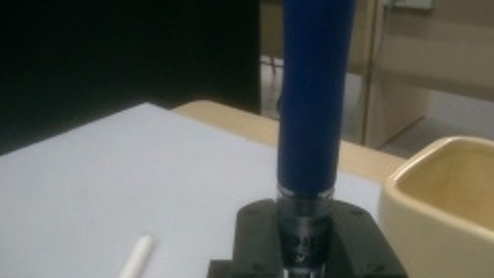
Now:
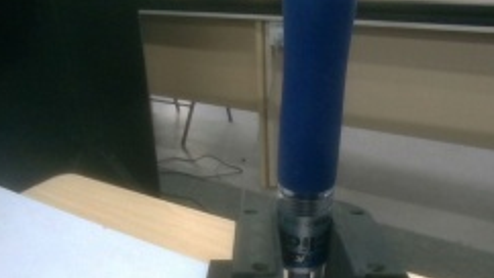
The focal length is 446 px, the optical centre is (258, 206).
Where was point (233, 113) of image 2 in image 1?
hidden
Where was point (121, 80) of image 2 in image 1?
[236, 32]
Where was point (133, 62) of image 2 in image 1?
[250, 14]
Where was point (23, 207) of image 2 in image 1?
[174, 120]
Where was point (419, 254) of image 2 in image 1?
out of view
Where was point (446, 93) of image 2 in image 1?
out of view
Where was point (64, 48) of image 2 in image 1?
out of view
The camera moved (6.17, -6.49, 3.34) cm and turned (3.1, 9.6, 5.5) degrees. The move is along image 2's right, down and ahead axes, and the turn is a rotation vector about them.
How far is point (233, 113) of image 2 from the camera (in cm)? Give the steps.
Match in image 1: hidden, so can't triangulate
Depth ≈ 272.3 cm
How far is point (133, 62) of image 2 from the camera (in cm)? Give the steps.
Match in image 1: (250, 14)
Lens distortion: small
With the camera's turn undone = (250, 14) rotated by (-3.1, -9.6, -5.5) degrees = (158, 44)
Parallax in x = 158 - 133 = 25 px
Pixels from centre = 158 - 258 = -100 px
Depth = (focal length * move right - pixels from centre * move ahead) / parallax = (446 * 6.17 - (-100) * 3.34) / 25 = (2751.82 - (-334)) / 25 = 3085.82 / 25 = 123.4 cm
